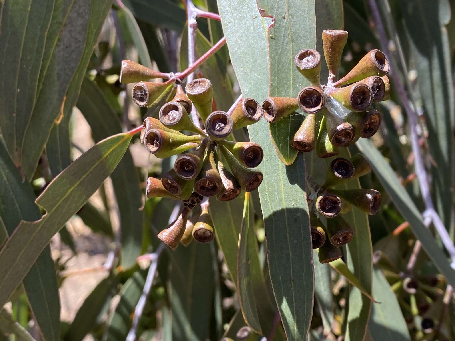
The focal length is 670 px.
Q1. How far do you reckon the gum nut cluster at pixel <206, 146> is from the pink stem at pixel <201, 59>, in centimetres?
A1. Roughly 3.5 cm.

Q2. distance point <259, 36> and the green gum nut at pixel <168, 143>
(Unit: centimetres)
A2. Close to 4.9 cm.

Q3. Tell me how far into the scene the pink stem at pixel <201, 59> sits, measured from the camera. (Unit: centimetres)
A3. It's about 19.6 cm away.

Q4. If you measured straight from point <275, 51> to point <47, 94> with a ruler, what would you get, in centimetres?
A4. Close to 8.6 cm.

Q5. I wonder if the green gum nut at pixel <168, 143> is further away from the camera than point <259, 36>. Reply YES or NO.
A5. NO.

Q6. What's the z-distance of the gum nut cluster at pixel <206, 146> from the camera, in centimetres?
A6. Maybe 17.3 cm.

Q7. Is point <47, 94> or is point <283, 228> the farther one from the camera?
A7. I think point <47, 94>.

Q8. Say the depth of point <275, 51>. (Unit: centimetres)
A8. It's about 18.2 cm away.

